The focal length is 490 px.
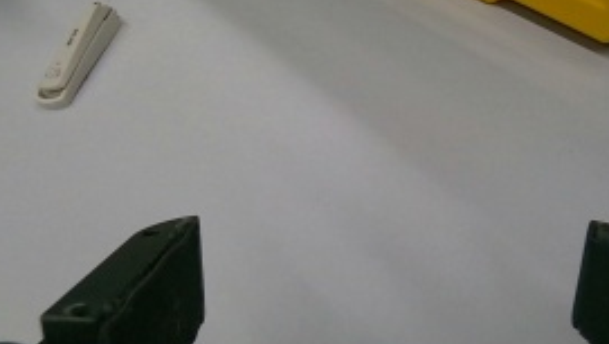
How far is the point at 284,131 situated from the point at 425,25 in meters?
0.102

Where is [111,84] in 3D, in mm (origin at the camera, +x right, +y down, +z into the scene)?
(-94, -42, 249)

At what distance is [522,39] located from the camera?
0.795ft

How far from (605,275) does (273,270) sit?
108 mm

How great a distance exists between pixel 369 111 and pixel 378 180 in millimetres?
41

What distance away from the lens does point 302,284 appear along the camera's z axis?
0.535 feet

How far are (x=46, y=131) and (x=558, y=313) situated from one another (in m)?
0.223

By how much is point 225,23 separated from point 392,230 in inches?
6.39

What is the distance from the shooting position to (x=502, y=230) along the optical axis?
168 millimetres

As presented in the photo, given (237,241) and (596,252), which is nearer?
(596,252)

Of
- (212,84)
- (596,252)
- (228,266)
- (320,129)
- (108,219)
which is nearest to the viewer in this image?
(596,252)

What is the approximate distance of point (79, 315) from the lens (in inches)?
2.55

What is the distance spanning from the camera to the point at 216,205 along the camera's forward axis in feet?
0.625

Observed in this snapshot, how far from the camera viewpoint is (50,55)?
273 millimetres

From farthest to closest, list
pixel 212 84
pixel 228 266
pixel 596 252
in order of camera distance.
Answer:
pixel 212 84 → pixel 228 266 → pixel 596 252

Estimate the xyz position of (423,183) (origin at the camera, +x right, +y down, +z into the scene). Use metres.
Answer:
(0.046, 0.004, 0.186)

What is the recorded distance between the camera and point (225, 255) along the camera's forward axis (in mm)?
175

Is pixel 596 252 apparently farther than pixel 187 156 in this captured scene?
No

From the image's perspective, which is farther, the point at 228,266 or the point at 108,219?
the point at 108,219

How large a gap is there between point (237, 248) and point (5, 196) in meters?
0.103

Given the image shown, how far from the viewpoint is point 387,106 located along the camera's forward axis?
218mm

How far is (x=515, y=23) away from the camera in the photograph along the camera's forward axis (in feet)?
0.825

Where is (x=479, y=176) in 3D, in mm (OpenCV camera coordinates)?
(68, 2, 186)
